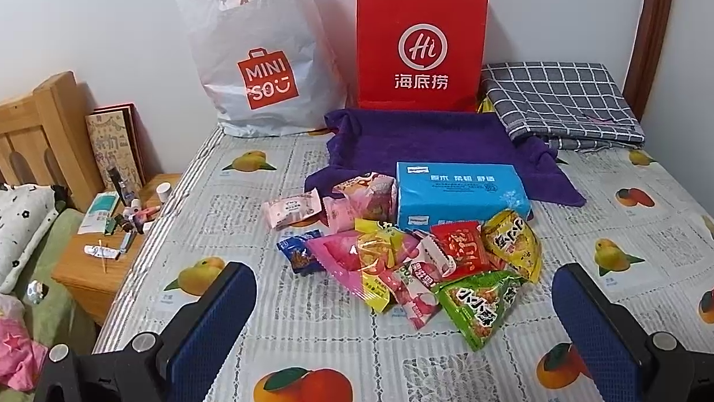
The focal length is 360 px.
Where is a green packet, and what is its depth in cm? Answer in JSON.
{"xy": [478, 303], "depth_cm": 29.0}
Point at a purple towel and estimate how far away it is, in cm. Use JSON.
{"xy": [440, 144], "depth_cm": 59.9}
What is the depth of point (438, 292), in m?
0.314
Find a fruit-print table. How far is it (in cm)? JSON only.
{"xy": [307, 393], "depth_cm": 23.8}
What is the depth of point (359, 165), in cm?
53.7
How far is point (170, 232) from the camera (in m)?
0.382
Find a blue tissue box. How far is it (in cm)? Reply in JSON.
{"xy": [461, 191], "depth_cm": 39.8}
